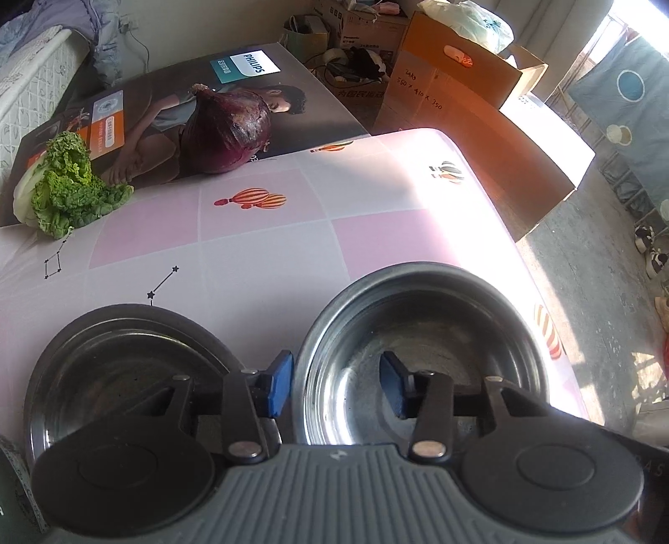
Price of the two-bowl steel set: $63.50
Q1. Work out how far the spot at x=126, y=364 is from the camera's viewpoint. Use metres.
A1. 0.144 m

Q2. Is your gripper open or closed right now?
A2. My gripper is open.

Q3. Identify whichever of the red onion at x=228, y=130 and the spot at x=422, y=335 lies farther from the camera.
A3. The red onion

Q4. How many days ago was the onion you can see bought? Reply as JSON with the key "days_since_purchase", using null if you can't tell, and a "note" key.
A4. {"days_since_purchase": null, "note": "The photo can't show when the onion was bought."}

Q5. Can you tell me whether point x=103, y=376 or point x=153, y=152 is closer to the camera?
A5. Point x=103, y=376

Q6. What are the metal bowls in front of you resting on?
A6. The pink and white tablecloth

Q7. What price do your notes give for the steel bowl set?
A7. $63.50

